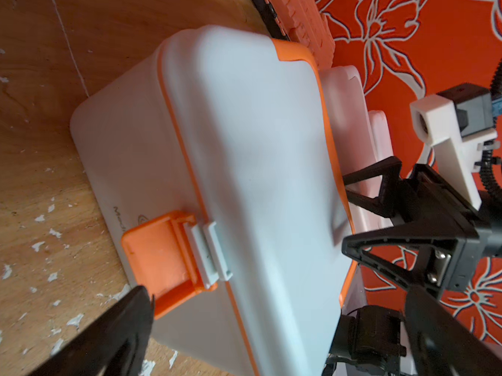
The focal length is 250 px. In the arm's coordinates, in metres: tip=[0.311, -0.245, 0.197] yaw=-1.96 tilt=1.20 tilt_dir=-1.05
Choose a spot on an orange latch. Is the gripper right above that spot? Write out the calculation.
Orange latch: pixel (157, 248)
Where the gripper would land: (162, 287)
Offset right in the picture: about -0.006 m
Offset up in the picture: about 0.018 m
Picture right, in the arm's axes = (cos(yaw), sin(yaw)) = (cos(-1.96), sin(-1.96)) = (-0.379, -0.925)
Picture up, in the arm's axes = (-sin(yaw), cos(yaw)) = (0.925, -0.379)
Move = offset right * picture right + offset up * picture up = -0.006 * (-0.379, -0.925) + 0.018 * (0.925, -0.379) = (0.019, -0.001) m
Goal = tip + move = (0.311, -0.245) + (0.019, -0.001) = (0.330, -0.246) m
Distance to move = sqrt(0.019^2 + (-0.001)^2) = 0.019 m
Lined up (within 0.02 m)? 0.019 < 0.02, so yes
